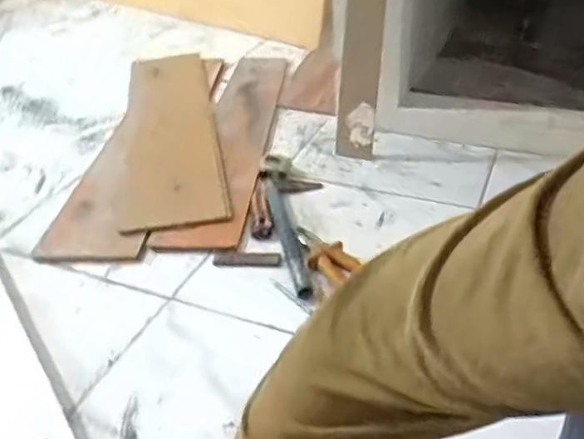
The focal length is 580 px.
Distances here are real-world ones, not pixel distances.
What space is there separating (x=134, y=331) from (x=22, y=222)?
473 mm

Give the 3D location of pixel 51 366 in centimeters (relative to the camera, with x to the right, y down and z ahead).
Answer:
(-32.6, 19.8, 78.4)

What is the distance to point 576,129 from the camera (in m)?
1.196

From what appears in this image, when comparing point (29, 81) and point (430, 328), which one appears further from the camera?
point (29, 81)

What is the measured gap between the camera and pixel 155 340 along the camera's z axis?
845mm

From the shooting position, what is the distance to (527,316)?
0.221 meters

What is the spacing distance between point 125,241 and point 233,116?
0.547 metres

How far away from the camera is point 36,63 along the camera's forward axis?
1960 millimetres

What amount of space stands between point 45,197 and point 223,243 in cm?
47.3

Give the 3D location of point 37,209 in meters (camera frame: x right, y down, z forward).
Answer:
(-0.529, -0.022, 1.205)

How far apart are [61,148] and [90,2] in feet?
5.007

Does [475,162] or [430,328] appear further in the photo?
[475,162]

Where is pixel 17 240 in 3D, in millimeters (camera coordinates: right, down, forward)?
(-523, 40, 1101)

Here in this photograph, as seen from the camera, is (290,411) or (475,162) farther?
(475,162)

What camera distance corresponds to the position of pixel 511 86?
1.481 meters

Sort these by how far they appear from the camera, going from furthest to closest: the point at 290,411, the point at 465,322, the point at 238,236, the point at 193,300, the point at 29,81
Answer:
the point at 29,81, the point at 238,236, the point at 193,300, the point at 290,411, the point at 465,322

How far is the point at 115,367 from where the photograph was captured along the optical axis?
32.14 inches

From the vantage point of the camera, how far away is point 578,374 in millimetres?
213

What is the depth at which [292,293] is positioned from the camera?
2.958ft

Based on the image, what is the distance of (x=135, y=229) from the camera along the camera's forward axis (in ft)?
3.459

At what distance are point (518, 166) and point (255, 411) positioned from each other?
1034 mm

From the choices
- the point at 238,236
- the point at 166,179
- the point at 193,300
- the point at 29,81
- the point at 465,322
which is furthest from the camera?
the point at 29,81

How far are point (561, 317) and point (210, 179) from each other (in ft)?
3.421
